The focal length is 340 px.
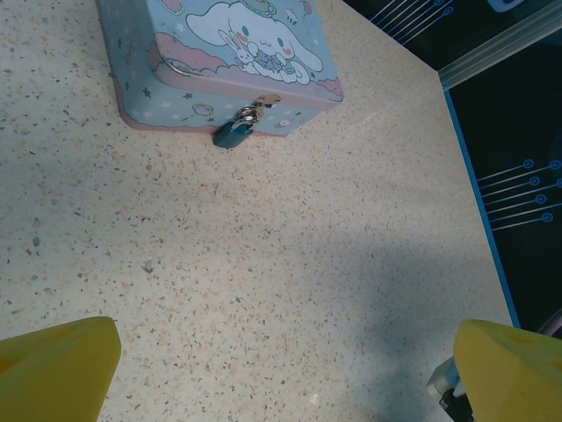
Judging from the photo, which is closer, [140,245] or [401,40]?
[140,245]

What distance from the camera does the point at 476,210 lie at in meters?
0.658

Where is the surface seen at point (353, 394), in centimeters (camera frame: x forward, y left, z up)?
(31.0, -6.6, -16.8)

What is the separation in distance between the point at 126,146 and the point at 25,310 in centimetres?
11.9

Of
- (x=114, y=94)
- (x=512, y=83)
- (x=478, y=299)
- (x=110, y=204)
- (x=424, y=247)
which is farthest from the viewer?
(x=512, y=83)

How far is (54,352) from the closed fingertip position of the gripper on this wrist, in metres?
0.054

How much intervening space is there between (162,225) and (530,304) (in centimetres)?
71.5

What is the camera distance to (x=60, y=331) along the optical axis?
8.1cm

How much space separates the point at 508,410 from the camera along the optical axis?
7.2 cm

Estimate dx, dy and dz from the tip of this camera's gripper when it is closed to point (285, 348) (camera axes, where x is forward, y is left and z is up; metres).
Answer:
(0.183, -0.003, -0.078)

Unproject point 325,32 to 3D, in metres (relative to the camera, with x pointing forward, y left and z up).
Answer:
(0.476, -0.062, 0.250)

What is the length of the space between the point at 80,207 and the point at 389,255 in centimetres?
33.3

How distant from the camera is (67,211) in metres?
0.204

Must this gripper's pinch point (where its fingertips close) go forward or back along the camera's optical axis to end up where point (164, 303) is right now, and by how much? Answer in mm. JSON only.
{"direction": "forward", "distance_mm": 132}

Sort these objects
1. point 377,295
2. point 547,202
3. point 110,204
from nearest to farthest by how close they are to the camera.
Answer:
point 110,204 → point 377,295 → point 547,202

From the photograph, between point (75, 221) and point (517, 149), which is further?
point (517, 149)

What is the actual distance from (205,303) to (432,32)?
696 millimetres

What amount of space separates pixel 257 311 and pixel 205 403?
7.4 centimetres

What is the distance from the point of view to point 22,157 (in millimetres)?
197

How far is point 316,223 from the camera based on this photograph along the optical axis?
34.6 cm

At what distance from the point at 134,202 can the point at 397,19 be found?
615 millimetres

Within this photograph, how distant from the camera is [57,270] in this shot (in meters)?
0.192

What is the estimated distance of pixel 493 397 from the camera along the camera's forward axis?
0.078 metres

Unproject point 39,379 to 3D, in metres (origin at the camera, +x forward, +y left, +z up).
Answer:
(0.066, 0.047, -0.033)

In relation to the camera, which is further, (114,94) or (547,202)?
(547,202)

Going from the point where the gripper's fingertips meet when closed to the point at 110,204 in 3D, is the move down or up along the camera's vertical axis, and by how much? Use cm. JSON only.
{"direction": "up", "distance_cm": 3.8}

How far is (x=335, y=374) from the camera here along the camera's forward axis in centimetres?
30.3
